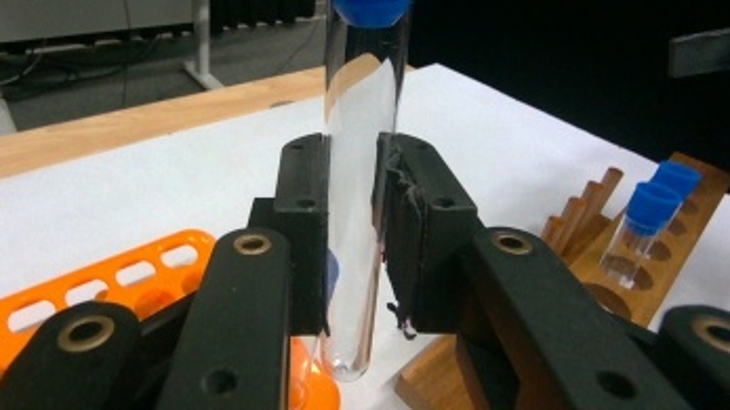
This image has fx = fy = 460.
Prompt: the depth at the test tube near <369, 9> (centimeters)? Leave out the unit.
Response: 6.3

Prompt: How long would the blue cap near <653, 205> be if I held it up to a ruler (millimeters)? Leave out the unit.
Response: 24

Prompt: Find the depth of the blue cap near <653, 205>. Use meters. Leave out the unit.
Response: 0.185

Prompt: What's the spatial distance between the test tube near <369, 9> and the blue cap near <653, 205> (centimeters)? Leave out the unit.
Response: 18.4

